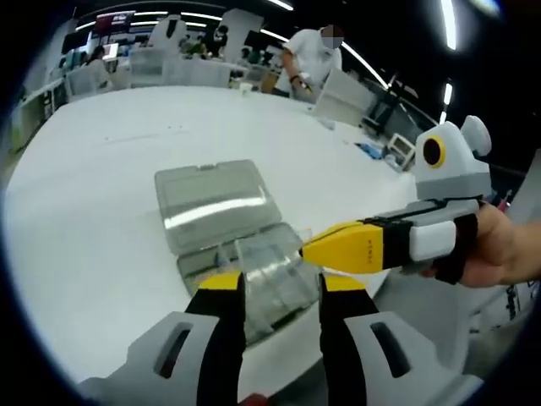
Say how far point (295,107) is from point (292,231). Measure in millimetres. 1063 millimetres.
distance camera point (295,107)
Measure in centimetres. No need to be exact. 110 centimetres.
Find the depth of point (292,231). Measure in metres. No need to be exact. 0.25 metres.
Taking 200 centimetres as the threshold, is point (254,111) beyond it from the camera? No.
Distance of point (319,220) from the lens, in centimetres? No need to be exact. 37 centimetres.
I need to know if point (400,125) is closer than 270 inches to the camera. Yes.
